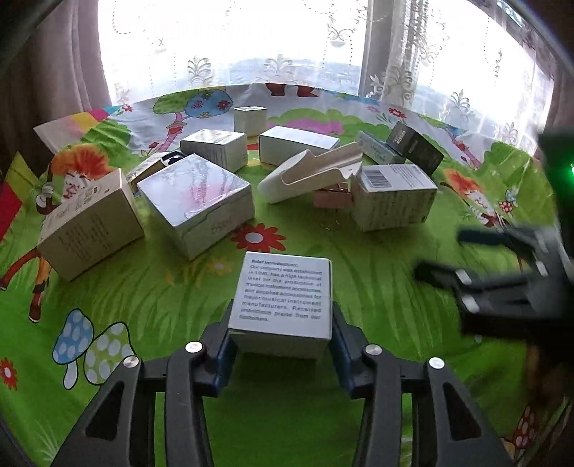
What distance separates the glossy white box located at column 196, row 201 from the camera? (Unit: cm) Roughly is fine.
roughly 14 cm
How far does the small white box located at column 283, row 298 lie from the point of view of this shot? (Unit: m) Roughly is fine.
roughly 0.09 m
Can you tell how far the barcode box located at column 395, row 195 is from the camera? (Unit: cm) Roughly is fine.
roughly 15 cm
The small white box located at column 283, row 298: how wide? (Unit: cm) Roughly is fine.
roughly 4 cm
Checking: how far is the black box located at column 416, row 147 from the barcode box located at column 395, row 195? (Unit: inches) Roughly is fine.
roughly 5 in
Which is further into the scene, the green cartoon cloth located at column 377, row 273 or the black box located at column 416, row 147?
the black box
